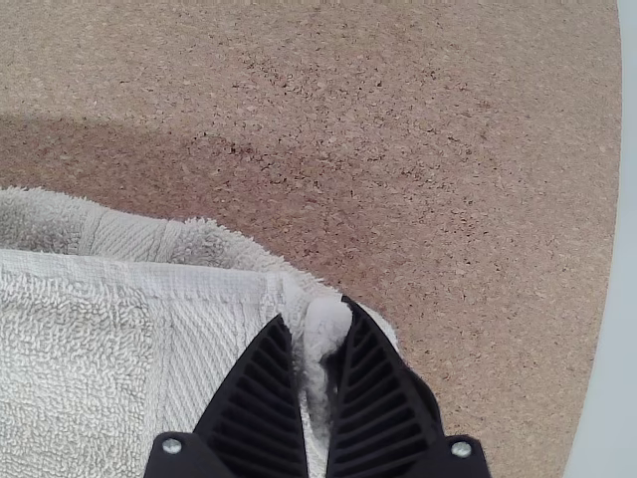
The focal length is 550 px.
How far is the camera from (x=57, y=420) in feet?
0.419

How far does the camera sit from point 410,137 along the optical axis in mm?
159

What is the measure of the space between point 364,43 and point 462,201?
5.7cm

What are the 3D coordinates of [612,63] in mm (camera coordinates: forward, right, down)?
(170, 110, -72)

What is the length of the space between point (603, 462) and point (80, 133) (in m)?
0.214

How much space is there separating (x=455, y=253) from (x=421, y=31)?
0.071 meters

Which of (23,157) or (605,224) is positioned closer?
(23,157)

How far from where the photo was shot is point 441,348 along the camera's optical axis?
0.159 metres

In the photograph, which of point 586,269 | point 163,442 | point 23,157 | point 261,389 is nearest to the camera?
point 163,442

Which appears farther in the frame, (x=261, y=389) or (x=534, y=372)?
(x=534, y=372)

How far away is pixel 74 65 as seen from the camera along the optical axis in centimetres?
14.7

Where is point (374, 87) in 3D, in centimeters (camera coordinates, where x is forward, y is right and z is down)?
(15.8, 1.5, -4.9)

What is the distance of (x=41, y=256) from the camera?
4.99 inches

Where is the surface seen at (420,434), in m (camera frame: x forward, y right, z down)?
(0.100, 0.018, 0.036)

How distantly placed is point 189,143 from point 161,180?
0.043ft

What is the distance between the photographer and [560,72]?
16.6 centimetres

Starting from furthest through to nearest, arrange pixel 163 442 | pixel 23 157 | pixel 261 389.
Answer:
1. pixel 23 157
2. pixel 261 389
3. pixel 163 442

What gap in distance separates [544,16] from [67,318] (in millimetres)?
183

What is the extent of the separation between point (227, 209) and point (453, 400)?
8.8 cm

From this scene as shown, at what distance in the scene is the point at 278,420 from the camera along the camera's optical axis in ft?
0.357

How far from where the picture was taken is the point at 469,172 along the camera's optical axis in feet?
0.527

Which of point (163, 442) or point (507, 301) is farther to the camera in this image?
point (507, 301)

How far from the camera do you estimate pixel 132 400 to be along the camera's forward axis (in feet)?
0.430
